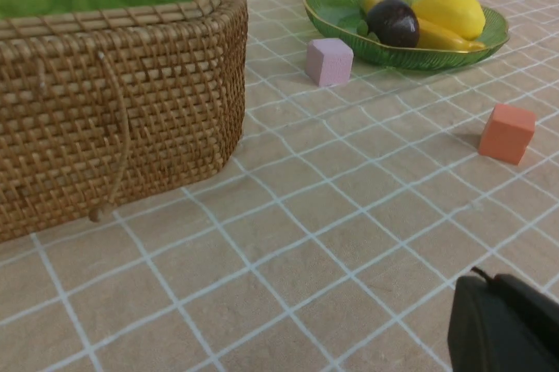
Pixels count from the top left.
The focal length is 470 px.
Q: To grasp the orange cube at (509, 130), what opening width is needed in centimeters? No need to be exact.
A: Approximately 4 centimeters
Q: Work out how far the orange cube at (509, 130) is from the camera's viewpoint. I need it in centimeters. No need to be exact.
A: Approximately 40 centimeters
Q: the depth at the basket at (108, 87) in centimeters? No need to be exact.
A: Approximately 26 centimeters
